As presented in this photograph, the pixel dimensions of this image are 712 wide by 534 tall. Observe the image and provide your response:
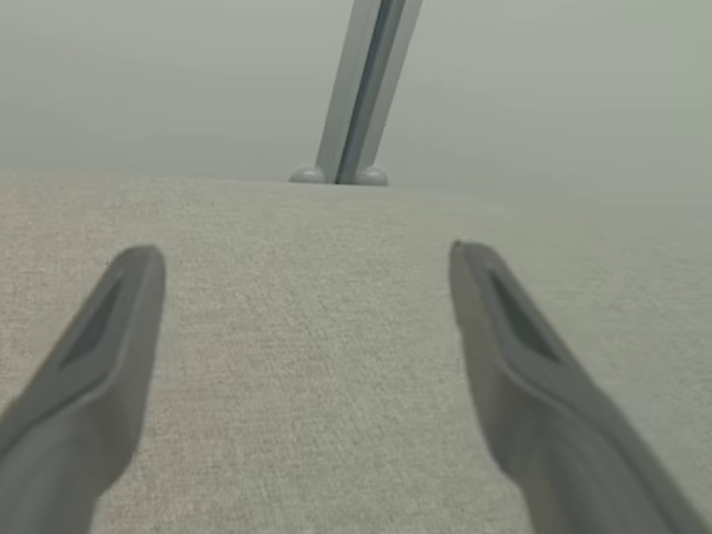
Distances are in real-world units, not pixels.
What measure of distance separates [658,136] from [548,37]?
0.230 m

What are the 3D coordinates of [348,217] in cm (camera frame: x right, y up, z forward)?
(-0.4, 2.7, 40.4)

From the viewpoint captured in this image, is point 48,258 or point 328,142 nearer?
point 48,258

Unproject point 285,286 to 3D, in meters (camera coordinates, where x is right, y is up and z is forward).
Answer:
(-0.031, -0.008, 0.322)

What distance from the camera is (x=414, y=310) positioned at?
0.327 metres

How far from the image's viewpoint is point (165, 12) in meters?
0.610

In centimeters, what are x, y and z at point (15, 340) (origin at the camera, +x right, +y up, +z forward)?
(-12.0, -2.6, 25.5)

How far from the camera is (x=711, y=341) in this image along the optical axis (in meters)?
0.370

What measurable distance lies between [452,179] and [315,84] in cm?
22.1

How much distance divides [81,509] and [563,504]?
4.9cm

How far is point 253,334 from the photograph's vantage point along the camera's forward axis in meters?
0.288

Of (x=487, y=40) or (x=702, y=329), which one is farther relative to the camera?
(x=487, y=40)

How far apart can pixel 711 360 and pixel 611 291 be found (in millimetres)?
57

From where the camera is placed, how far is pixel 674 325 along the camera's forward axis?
374 millimetres

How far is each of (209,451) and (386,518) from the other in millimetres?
58

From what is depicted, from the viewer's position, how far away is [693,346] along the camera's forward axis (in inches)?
14.31

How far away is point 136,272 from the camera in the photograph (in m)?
0.098

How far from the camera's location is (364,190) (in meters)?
0.442

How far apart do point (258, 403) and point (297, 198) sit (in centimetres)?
18.0

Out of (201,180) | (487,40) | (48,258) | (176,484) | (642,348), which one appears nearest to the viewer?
(176,484)

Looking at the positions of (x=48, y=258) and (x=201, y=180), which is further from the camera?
(x=201, y=180)

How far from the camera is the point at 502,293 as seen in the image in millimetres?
96

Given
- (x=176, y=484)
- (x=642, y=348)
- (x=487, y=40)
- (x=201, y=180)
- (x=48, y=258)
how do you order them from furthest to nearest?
(x=487, y=40), (x=201, y=180), (x=642, y=348), (x=48, y=258), (x=176, y=484)
